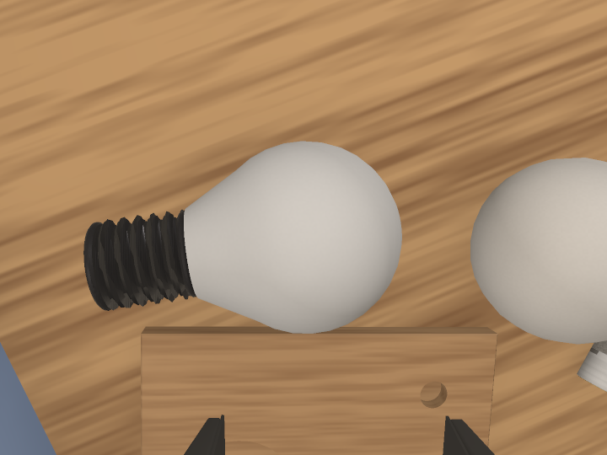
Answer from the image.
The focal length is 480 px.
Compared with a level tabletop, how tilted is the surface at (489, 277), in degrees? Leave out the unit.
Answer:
82
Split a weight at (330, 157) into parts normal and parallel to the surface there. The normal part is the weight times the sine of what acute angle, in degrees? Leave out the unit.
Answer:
32
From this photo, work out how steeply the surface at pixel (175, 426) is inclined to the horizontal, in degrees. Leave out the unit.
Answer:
0
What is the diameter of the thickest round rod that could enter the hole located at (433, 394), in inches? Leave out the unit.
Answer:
0.4
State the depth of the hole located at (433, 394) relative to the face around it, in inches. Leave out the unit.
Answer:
0.2
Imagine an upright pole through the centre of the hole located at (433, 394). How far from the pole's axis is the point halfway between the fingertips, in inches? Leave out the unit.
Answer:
1.7
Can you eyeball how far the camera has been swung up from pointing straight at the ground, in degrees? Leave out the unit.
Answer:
9
